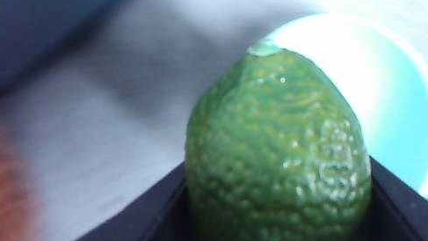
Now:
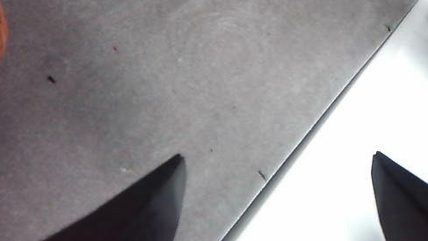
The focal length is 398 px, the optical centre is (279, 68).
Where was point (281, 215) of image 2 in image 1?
out of view
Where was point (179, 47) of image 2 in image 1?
hidden
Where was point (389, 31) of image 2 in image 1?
out of view
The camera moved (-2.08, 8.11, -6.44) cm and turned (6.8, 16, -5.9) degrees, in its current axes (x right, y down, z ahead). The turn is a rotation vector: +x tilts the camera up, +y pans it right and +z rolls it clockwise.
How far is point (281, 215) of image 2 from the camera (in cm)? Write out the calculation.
Same point in image 1: out of view, so can't triangulate
Depth ≈ 30.7 cm
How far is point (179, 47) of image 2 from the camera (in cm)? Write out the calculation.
Same point in image 1: hidden, so can't triangulate
Depth ≈ 30.0 cm
